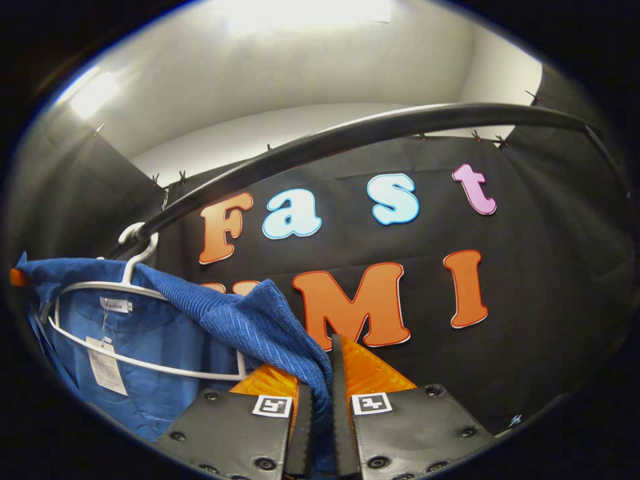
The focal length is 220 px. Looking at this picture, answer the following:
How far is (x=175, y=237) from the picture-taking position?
74.6 cm

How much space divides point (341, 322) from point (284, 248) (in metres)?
0.354

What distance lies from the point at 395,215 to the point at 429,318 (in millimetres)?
446

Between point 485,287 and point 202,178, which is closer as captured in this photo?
point 485,287

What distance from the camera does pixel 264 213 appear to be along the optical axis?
0.826 m

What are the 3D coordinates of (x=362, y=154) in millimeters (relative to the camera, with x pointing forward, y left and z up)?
(933, -201, 463)

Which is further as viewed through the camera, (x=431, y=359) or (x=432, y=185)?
(x=432, y=185)

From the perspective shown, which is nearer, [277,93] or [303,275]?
[303,275]

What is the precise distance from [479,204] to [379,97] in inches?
55.32

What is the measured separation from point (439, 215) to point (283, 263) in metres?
0.632

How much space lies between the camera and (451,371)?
1.730ft

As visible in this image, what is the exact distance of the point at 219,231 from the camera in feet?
2.581

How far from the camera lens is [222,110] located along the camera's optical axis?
4.409 feet

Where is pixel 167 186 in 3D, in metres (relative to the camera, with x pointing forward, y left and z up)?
(0.864, 0.784, 0.320)

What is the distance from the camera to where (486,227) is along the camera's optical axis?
2.270 ft

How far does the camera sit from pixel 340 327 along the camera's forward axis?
64.3 cm

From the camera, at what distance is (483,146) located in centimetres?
88.0
